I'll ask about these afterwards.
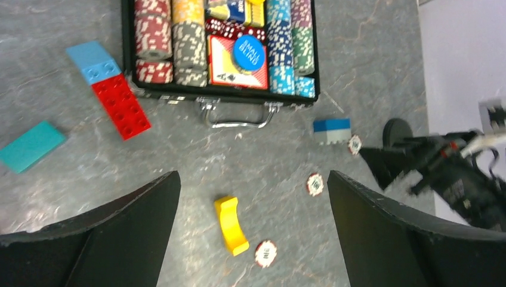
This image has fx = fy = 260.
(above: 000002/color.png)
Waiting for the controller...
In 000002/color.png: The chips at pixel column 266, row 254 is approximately 1.6 inches in width.
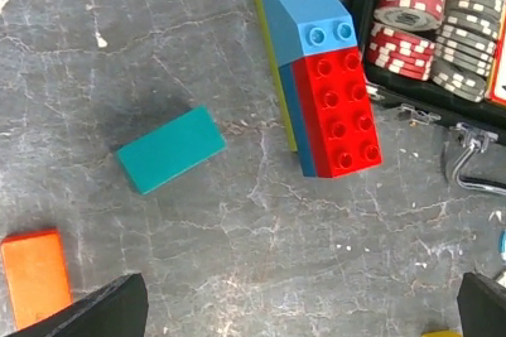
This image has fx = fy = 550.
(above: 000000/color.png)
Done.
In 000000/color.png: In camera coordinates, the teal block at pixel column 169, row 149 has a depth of 10.8 inches.
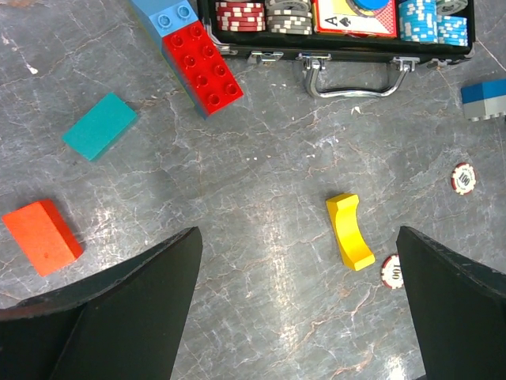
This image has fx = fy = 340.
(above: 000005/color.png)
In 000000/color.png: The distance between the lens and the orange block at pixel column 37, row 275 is 10.0 inches.
